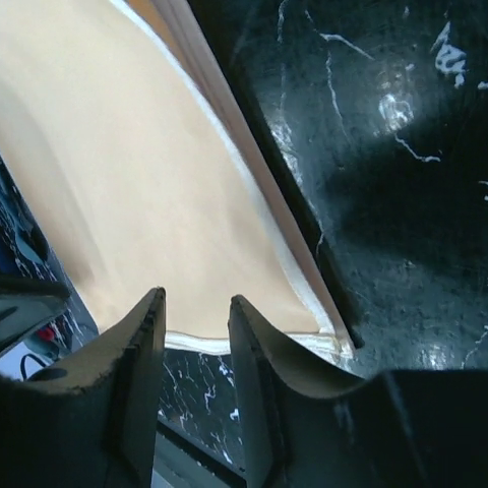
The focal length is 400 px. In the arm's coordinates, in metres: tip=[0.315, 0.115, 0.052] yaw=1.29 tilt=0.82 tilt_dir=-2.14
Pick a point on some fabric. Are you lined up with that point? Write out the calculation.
Fabric: pixel (140, 192)
Going straight down, the gripper lands at: (264, 251)
Gap right in the picture ≈ -0.085 m
Gap up in the picture ≈ -0.005 m (measured parallel to the ground, though from here the point appears above the landing spot)
Picture right, in the arm's axes = (cos(yaw), sin(yaw)) = (cos(1.29), sin(1.29)) = (0.277, 0.961)
Picture up, in the arm's axes = (-sin(yaw), cos(yaw)) = (-0.961, 0.277)
Move = gap right × picture right + gap up × picture up = -0.085 × (0.277, 0.961) + (-0.005) × (-0.961, 0.277) = (-0.019, -0.083) m
Goal = tip + move = (0.315, 0.115) + (-0.019, -0.083) = (0.296, 0.032) m
Length of the move = √((-0.019)² + (-0.083)²) = 0.085 m
Lined up (within 0.02 m)? 0.085 ≥ 0.02, so no
